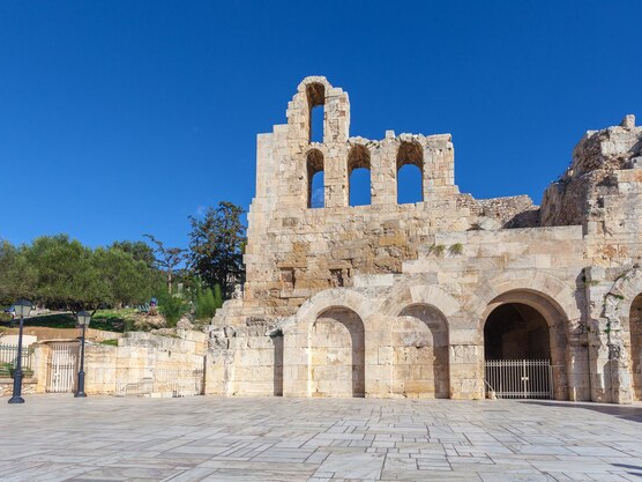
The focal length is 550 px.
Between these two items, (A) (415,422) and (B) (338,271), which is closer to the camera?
(A) (415,422)

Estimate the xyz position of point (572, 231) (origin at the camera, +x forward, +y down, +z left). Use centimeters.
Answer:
(1642, -27, -744)

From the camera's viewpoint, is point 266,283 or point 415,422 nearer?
point 415,422

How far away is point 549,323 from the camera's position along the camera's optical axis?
1662cm

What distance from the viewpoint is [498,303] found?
16514 mm

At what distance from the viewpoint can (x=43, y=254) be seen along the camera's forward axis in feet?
127

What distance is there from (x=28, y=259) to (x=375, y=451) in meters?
38.8

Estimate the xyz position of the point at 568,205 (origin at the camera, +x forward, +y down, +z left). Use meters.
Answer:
(18.82, -1.22, -8.41)

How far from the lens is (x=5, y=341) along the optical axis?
96.6ft

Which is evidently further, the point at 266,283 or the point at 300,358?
the point at 266,283

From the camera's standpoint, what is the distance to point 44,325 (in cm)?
4071

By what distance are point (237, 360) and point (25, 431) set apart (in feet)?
31.5

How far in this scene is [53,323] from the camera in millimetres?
41489

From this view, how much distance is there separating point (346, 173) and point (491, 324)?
8.33 metres

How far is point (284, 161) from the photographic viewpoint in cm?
2255

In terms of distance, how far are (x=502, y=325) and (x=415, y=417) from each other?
41.2 ft

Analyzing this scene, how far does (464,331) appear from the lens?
16.0 metres

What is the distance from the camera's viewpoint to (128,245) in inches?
2993

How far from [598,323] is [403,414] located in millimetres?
7347

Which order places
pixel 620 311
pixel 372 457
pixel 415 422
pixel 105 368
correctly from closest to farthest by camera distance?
1. pixel 372 457
2. pixel 415 422
3. pixel 620 311
4. pixel 105 368

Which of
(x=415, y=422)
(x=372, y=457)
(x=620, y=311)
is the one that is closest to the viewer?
(x=372, y=457)

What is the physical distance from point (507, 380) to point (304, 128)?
12357 mm

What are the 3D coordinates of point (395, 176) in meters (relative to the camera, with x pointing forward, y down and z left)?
(21.60, -2.53, -2.91)
